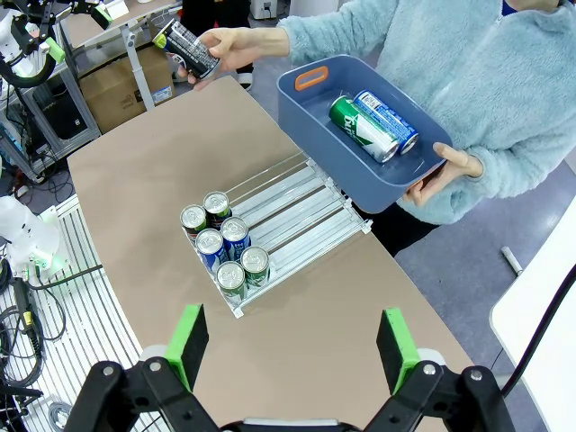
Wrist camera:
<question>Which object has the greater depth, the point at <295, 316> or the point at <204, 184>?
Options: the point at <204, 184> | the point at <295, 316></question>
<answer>the point at <204, 184></answer>
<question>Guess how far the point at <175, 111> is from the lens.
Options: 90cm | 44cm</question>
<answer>90cm</answer>
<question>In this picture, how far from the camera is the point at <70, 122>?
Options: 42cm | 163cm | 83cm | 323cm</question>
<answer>163cm</answer>
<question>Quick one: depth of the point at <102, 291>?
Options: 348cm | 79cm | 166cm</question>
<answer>79cm</answer>
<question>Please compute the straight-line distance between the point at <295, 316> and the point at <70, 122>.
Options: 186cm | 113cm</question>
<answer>186cm</answer>
